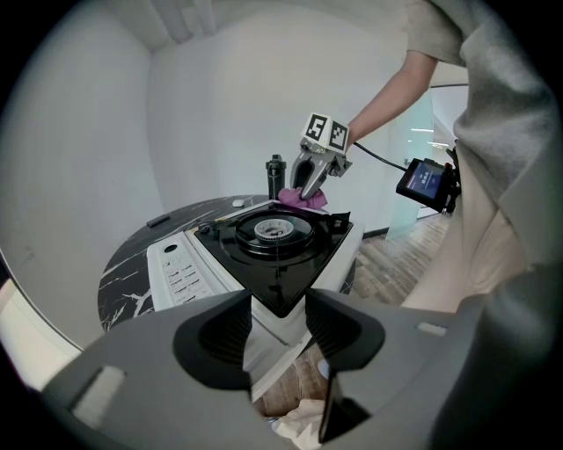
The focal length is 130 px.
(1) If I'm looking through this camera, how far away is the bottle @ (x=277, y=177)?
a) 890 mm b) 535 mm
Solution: b
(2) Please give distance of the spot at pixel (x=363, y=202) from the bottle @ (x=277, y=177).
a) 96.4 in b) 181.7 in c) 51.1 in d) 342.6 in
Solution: c
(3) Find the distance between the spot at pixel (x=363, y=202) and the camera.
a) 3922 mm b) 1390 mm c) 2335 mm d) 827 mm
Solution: b
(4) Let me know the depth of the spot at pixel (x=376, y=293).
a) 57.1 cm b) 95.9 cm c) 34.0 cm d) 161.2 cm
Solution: b
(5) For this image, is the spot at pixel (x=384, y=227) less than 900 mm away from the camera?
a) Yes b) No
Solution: b
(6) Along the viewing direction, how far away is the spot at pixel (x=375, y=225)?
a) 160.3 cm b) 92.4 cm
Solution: a
